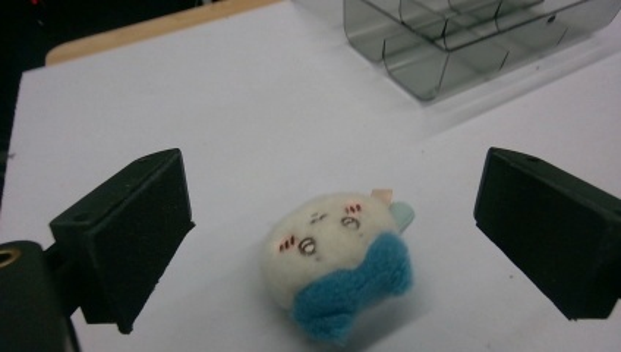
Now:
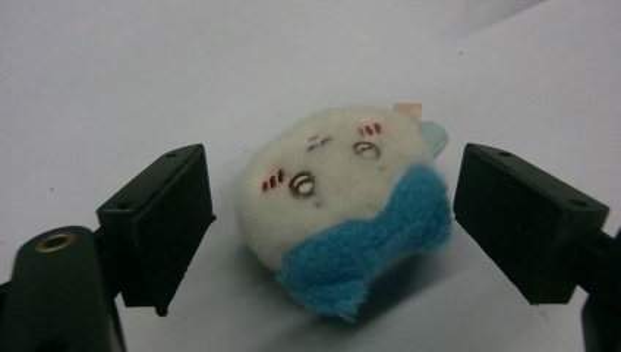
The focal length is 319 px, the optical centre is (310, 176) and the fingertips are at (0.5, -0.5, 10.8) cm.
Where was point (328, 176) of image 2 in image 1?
[325, 240]
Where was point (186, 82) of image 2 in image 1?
[219, 171]
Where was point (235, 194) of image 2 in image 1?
[259, 253]
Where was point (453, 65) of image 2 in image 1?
[417, 162]
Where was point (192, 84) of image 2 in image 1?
[223, 172]
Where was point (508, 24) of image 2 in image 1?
[458, 130]
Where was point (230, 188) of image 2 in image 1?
[256, 249]
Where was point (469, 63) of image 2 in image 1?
[429, 159]
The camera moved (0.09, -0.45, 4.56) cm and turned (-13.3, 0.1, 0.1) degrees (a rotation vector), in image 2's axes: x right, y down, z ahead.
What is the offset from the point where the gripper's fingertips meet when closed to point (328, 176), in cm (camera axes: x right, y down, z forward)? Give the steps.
Match in image 1: (325, 240)
Lens distortion: small
Without the rotation = (325, 240) rotated by (13.3, -0.1, -0.1) degrees = (324, 165)
Shift in y = 165 - 176 = -11 px
Pixels from centre = 165 - 176 = -11 px
Depth = (focal length · move down - pixels from centre · move ahead) / shift = (319 · (-0.45) - (-11) · 4.56) / (-11) = (-143.55 - (-50.16)) / (-11) = -93.39 / (-11) = 8.5 cm
Right of the camera = (x - centre x) · depth / focal length = (328 - 310) · 8.5 / 319 = 0.5 cm
Down from the camera = (y - centre y) · depth / focal length = (176 - 176) · 8.5 / 319 = 0.0 cm
From the fingertips = (right, down, depth) - fingertips = (0.5, 0.0, 8.5) - (0.5, -0.5, 10.8) = (0.0, 0.5, -2.3) cm
Would closing now pinch that exact spot? yes
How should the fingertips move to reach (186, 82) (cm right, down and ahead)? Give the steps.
Match in image 1: (219, 171)
Lens distortion: small
Without the rotation = (219, 171) rotated by (13.3, -0.1, -0.1) degrees = (215, 95)
Shift in x = 215 - 186 = 29 px
Pixels from centre = 215 - 310 = -95 px
Depth = (focal length · move right - pixels from centre · move ahead) / shift = (319 · 0.09 - (-95) · 4.56) / 29 = (28.71 - (-433.2)) / 29 = 461.91 / 29 = 15.9 cm
Right of the camera = (x - centre x) · depth / focal length = (186 - 310) · 15.9 / 319 = -6.2 cm
Down from the camera = (y - centre y) · depth / focal length = (82 - 176) · 15.9 / 319 = -4.7 cm
From the fingertips = (right, down, depth) - fingertips = (-6.2, -4.7, 15.9) - (0.5, -0.5, 10.8) = (-6.7, -4.2, 5.1) cm
Would closing now pinch that exact spot? no
